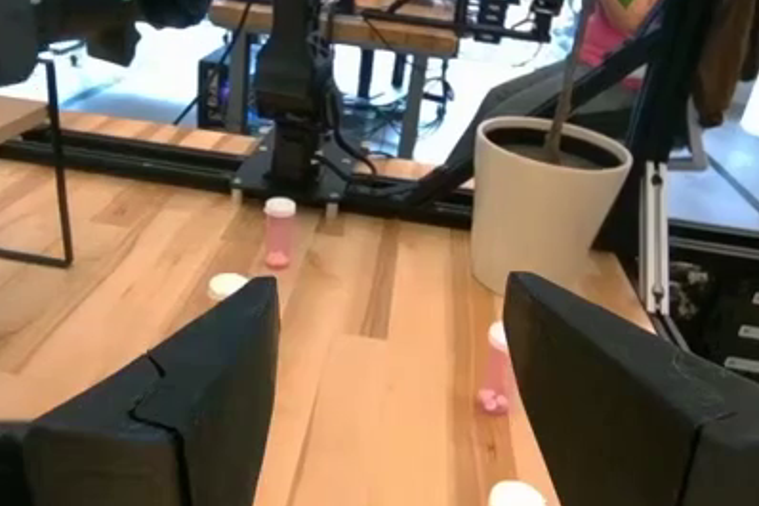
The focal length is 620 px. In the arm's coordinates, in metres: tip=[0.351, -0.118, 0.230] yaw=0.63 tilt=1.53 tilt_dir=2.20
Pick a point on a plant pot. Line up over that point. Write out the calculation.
Plant pot: pixel (553, 203)
Going straight down, the gripper lands: below the image
Error right in the image: about 0.185 m
Error up in the image: about 0.375 m
Image right, in the arm's axes = (cos(yaw), sin(yaw)) = (cos(0.63), sin(0.63)) = (0.808, 0.589)
Image up, in the arm's axes = (-sin(yaw), cos(yaw)) = (-0.589, 0.808)
Move = error right * image right + error up * image up = 0.185 * (0.808, 0.589) + 0.375 * (-0.589, 0.808) = (-0.071, 0.412) m
Goal = tip + move = (0.351, -0.118) + (-0.071, 0.412) = (0.280, 0.294) m
Distance to move = sqrt((-0.071)^2 + 0.412^2) = 0.418 m
Lined up already (within 0.02 m)? 0.418 >= 0.02, so no
